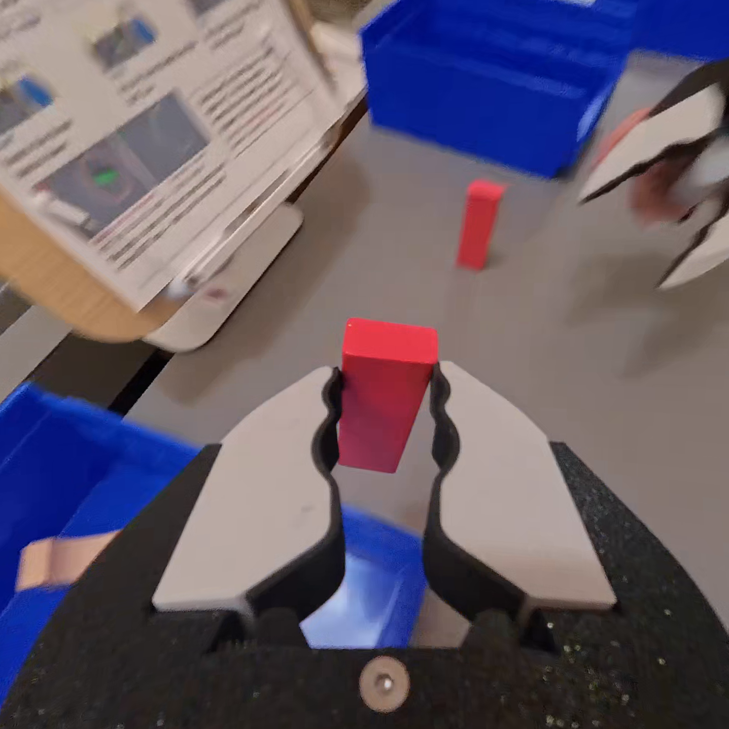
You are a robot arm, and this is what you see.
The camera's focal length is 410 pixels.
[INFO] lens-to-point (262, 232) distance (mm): 502
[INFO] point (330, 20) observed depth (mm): 2525
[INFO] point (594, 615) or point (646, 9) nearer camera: point (594, 615)
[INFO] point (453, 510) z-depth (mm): 73
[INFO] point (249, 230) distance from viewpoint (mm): 353
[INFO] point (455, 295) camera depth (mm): 439
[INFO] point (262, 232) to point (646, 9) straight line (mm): 744
